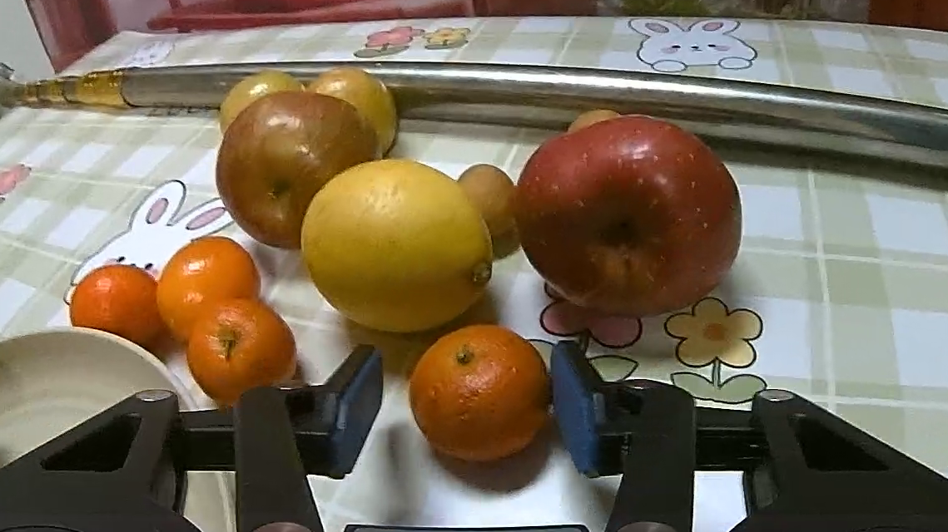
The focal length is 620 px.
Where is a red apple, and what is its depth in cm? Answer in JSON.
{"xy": [626, 209], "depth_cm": 17.3}
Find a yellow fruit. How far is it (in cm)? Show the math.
Location: (394, 243)
Edges: (325, 298), (466, 196)
Span in the image = √((466 − 325)² + (298 − 196)²) = 174 px
True span ≈ 5.5 cm
Depth = focal length × true span / span in the image = 620 × 5.5 / 174 = 19.6 cm
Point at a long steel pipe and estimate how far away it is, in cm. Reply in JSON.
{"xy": [709, 100], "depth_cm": 25.1}
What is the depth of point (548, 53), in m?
0.372
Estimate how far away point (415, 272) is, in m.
0.184
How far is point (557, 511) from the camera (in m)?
0.150
